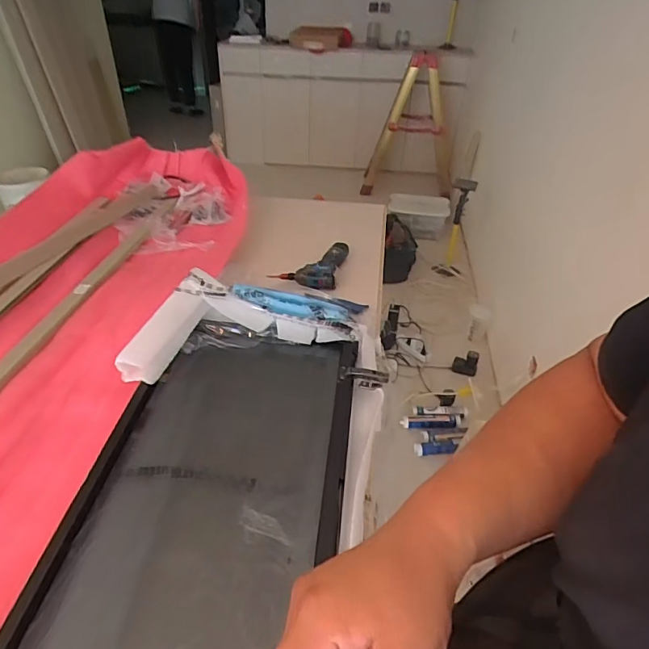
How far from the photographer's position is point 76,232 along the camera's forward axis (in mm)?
1614

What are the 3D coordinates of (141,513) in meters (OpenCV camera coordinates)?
(-0.277, 0.287, 0.707)

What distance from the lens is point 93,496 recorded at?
742 mm

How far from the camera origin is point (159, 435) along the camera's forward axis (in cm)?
83.7

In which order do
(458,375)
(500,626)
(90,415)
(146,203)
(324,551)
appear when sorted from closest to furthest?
(500,626) < (324,551) < (90,415) < (146,203) < (458,375)

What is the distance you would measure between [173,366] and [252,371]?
0.160 m

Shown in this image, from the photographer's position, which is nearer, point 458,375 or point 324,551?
point 324,551

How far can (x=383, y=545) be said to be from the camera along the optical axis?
0.278 meters

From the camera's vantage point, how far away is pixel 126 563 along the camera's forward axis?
25.37 inches

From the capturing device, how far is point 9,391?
3.121 feet

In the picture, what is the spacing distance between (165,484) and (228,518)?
0.388 ft

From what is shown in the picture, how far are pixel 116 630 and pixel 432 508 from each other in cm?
51.0

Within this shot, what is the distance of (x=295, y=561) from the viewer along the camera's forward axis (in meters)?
0.658

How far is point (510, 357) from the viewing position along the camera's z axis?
2.083 m

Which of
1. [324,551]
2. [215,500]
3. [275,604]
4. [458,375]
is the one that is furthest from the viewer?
[458,375]

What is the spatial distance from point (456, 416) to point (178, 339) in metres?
1.215

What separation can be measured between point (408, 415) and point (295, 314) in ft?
3.336

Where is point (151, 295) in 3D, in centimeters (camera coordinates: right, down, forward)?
(-43.6, -7.4, 117.4)

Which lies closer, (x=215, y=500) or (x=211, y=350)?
(x=215, y=500)

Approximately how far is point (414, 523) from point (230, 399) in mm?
668

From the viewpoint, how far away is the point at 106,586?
622mm

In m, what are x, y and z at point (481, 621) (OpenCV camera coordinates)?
(0.100, 0.189, 0.297)

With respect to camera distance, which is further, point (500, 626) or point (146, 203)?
point (146, 203)
